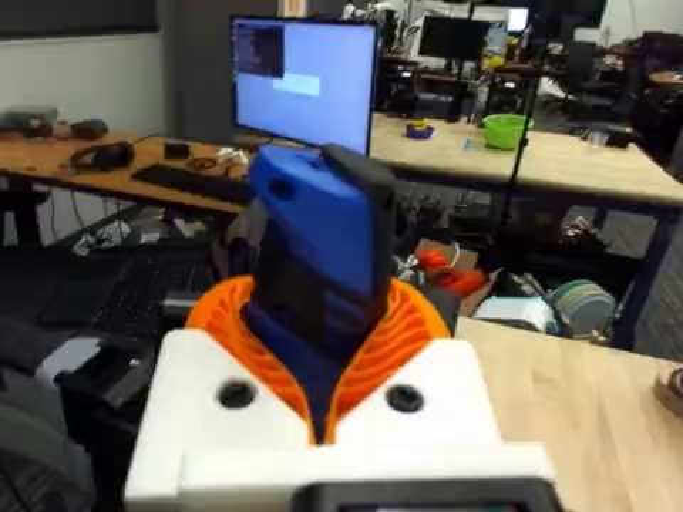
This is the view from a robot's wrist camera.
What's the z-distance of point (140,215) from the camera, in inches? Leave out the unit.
121.9

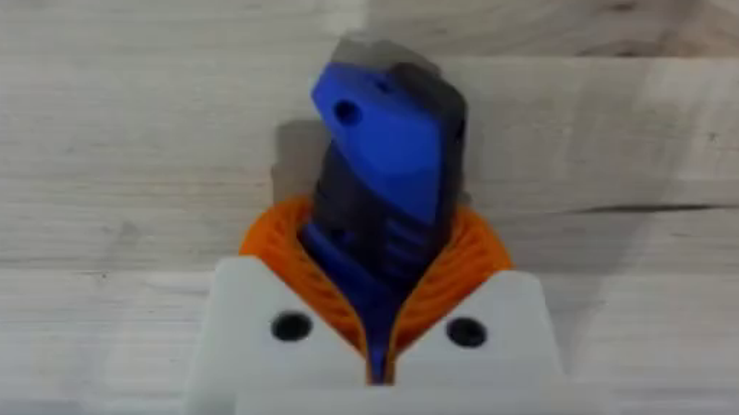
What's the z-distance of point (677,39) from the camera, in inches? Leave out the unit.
6.9

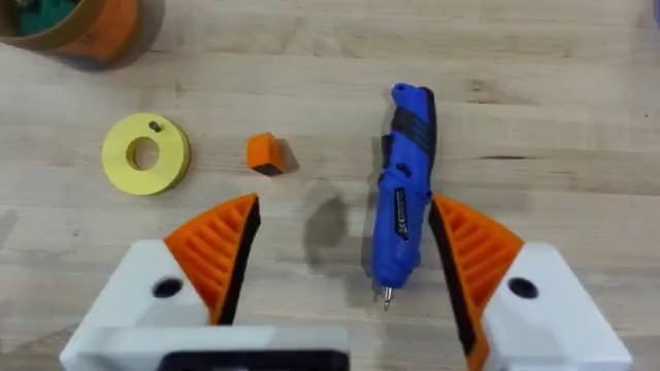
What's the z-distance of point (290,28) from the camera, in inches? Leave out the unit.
17.1

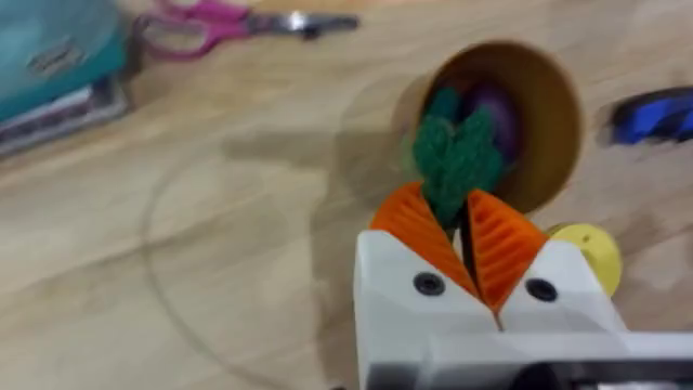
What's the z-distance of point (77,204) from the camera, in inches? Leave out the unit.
15.1

